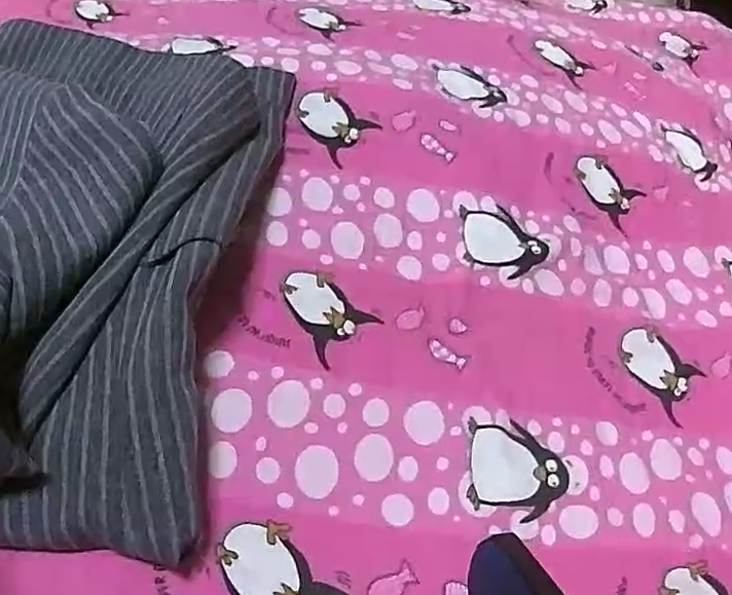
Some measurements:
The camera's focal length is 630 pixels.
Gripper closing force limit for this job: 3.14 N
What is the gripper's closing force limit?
The closing force limit is 3.14 N.
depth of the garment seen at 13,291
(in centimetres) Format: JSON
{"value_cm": 21.7}
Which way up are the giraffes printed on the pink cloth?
The animals printed on the pink cloth are penguins, not giraffes.
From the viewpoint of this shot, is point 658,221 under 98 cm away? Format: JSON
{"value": true}
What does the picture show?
A dark grey striped piece of fabric lies folded on a bright pink cloth printed with penguins, fish and pale spots, with a dark object at the bottom edge.
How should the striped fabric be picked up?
Pinch a folded edge gently and lift slowly, taking care not to grab the pink cloth underneath.
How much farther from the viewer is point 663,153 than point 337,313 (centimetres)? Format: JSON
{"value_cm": 12.3}
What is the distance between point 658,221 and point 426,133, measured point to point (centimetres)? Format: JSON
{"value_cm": 16.6}
